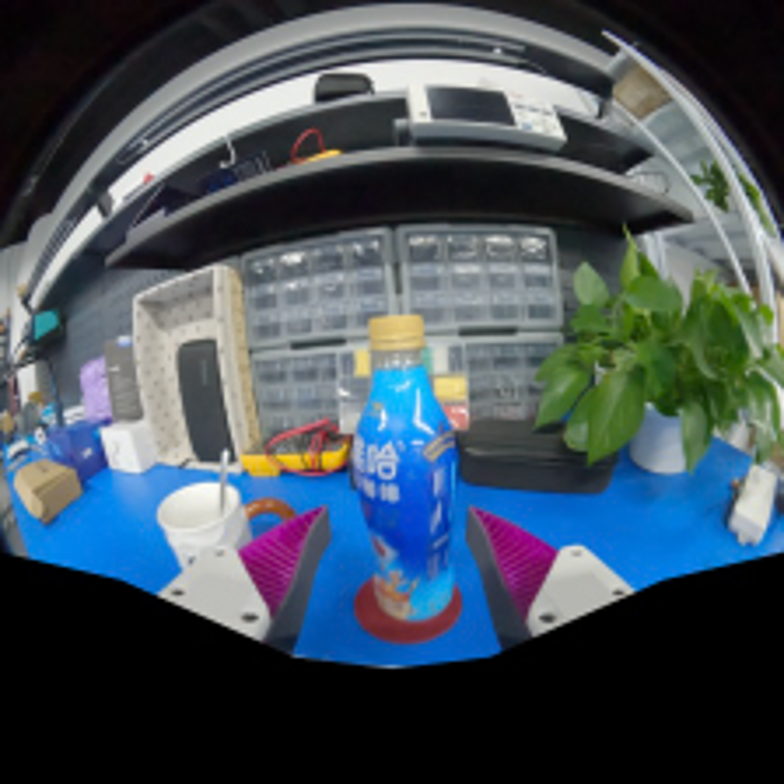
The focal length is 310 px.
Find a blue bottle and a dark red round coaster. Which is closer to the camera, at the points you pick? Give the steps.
Blue bottle: at (404, 460), depth ≈ 14.7 cm
Dark red round coaster: at (369, 614), depth ≈ 19.4 cm
Compare the depths: 14.7 < 19.4
Closer to the camera: blue bottle
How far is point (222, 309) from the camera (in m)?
0.409
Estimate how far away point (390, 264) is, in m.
0.460
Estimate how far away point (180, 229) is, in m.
0.371
